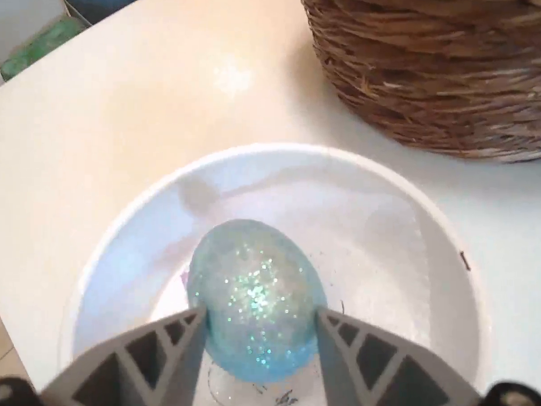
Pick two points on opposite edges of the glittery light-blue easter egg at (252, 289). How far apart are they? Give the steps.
Real size ≈ 5.1 cm
Edges: (225, 222), (288, 376)
Size in the image = sqrt((288 - 225)^2 + (376 - 222)^2) = 166 px
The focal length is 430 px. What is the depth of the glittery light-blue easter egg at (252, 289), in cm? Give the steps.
Distance from the camera = focal length * real size / size in the image = 430 * 5.1 / 166 = 13.2 cm
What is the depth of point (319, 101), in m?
0.27
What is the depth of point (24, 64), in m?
1.13
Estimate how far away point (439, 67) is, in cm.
17.5
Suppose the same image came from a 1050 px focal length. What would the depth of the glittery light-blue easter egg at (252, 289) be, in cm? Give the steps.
Distance from the camera = focal length * real size / size in the image = 1050 * 5.1 / 166 = 32.3 cm
